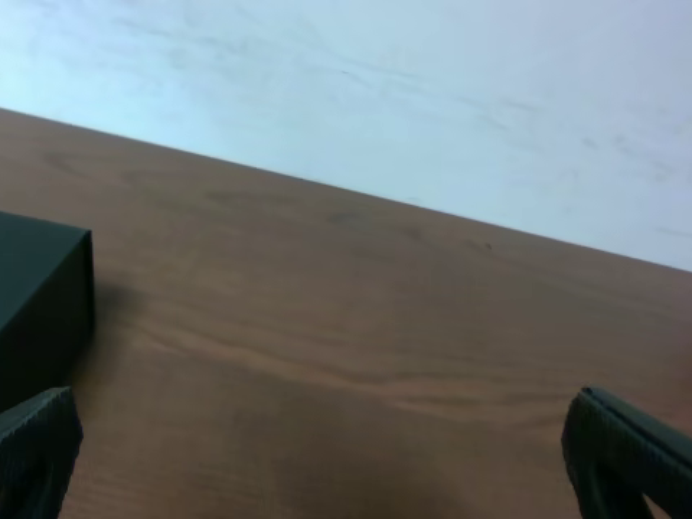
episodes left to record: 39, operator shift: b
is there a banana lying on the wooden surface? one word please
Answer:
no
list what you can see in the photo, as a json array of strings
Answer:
["brown wooden surface", "dark green box-like object", "pale surface in the background", "two dark gripper fingers"]
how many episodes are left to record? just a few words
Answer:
39 episodes
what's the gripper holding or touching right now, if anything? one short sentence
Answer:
the gripper isn't holding anything.
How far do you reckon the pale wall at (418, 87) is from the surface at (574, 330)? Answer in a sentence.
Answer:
Going straight from the pale wall at (418, 87) to the surface at (574, 330) covers 317 millimeters.
